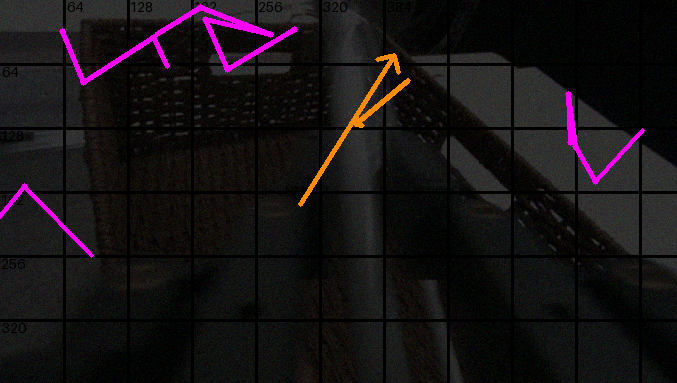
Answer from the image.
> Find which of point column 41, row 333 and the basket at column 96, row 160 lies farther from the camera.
point column 41, row 333
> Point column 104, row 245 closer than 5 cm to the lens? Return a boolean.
False
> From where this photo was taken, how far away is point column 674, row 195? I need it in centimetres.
53.2
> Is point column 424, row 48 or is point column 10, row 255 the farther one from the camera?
point column 424, row 48
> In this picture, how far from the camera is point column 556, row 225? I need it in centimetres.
24.1
